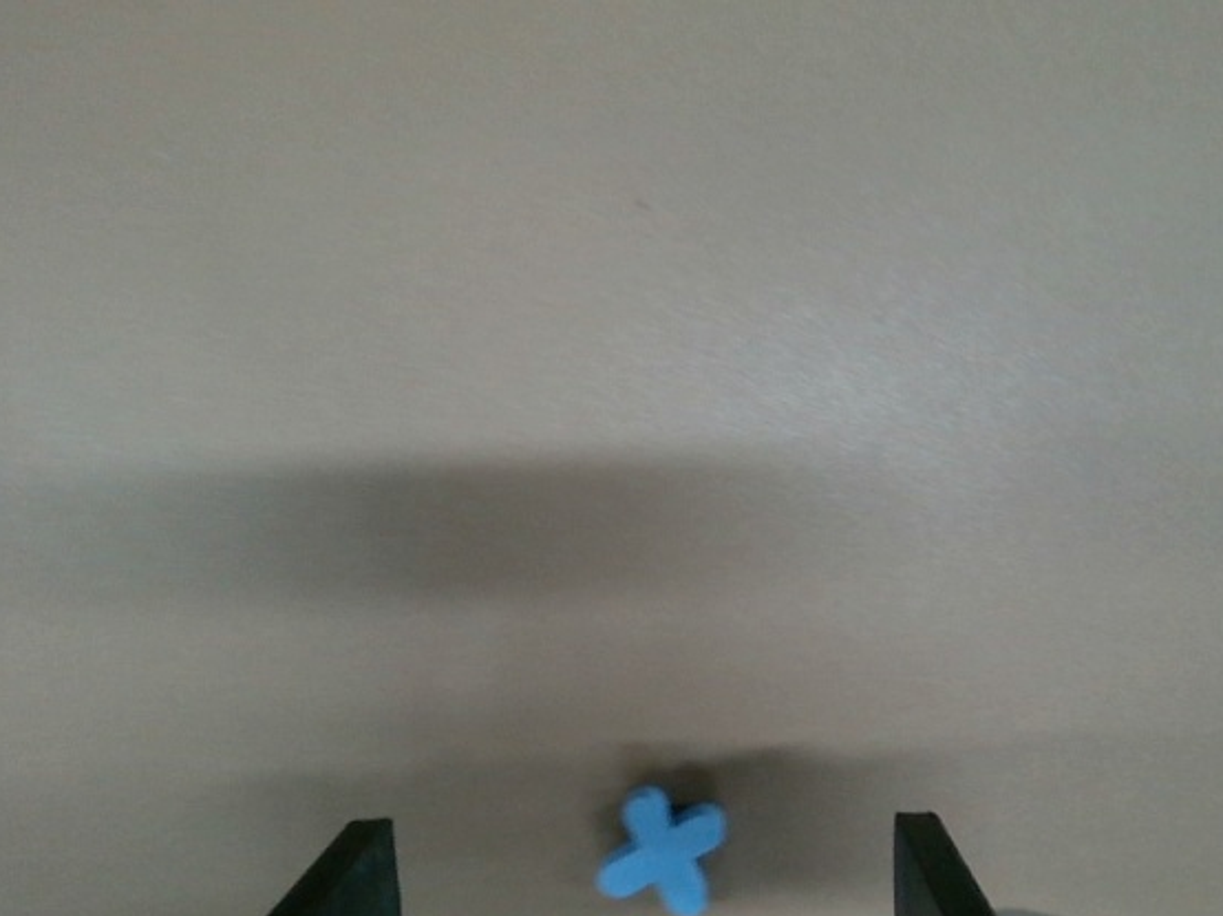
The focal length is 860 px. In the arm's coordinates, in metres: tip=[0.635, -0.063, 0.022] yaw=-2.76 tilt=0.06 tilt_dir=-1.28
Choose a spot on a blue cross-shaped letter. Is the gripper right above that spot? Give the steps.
Blue cross-shaped letter: pixel (658, 853)
Where the gripper would land: (650, 802)
Offset right in the image ≈ 0.001 m
Offset up in the image ≈ -0.011 m
Image right, in the arm's axes = (cos(yaw), sin(yaw)) = (cos(-2.76), sin(-2.76)) = (-0.928, -0.372)
Image up, in the arm's axes = (-sin(yaw), cos(yaw)) = (0.372, -0.928)
Move = offset right * image right + offset up * image up = 0.001 * (-0.928, -0.372) + (-0.011) * (0.372, -0.928) = (-0.005, 0.010) m
New position = tip + move = (0.635, -0.063) + (-0.005, 0.010) = (0.630, -0.053) m
Length of the move = sqrt((-0.005)^2 + 0.010^2) = 0.011 m
Lined up (within 0.02 m)? 0.011 < 0.02, so yes
